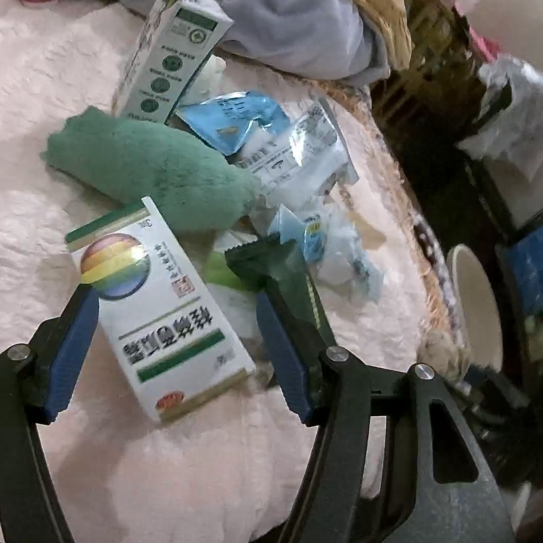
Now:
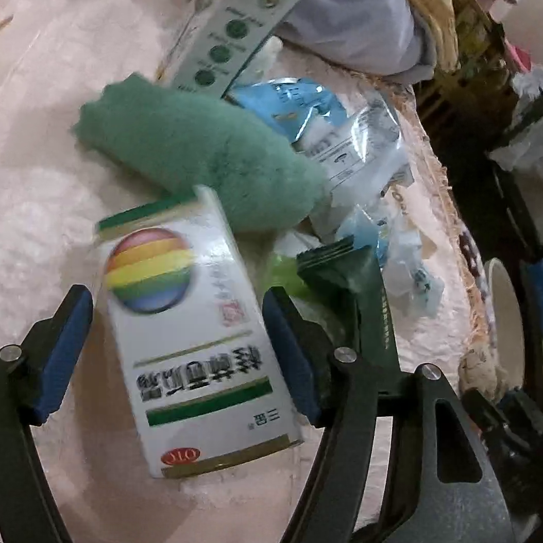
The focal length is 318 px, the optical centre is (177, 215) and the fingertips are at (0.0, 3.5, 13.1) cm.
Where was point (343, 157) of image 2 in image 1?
[280, 164]
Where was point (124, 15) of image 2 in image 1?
[85, 44]
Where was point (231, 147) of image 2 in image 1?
[169, 164]
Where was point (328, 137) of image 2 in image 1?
[265, 146]
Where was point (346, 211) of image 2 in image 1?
[276, 211]
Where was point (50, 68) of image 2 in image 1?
[22, 100]
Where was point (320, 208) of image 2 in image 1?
[252, 210]
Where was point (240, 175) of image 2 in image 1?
[178, 187]
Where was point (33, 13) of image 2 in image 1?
[5, 46]
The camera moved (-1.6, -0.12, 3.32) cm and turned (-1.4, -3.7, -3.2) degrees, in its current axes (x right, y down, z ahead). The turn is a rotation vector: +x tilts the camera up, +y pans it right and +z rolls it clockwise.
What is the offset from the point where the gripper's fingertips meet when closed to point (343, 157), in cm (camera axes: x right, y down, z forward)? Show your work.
Match in image 1: (280, 164)
Lens distortion: too large to triangulate
Estimated depth: about 18.3 cm
Right of the camera: about 10.8 cm
Down from the camera: about -3.7 cm
From the fingertips = (right, down, depth) - fingertips = (10.8, -3.7, 18.3) - (0.0, 3.5, 13.1) = (10.8, -7.2, 5.2) cm
Would the fingertips close on that exact spot? no
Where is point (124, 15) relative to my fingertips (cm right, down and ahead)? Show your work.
Match in image 1: (85, 44)
Lens distortion: too large to triangulate
Estimated depth: about 24.4 cm
Right of the camera: about -4.8 cm
Down from the camera: about -18.2 cm
From the fingertips = (right, down, depth) - fingertips = (-4.8, -18.2, 24.4) - (0.0, 3.5, 13.1) = (-4.8, -21.7, 11.3) cm
Would the fingertips close on that exact spot? no
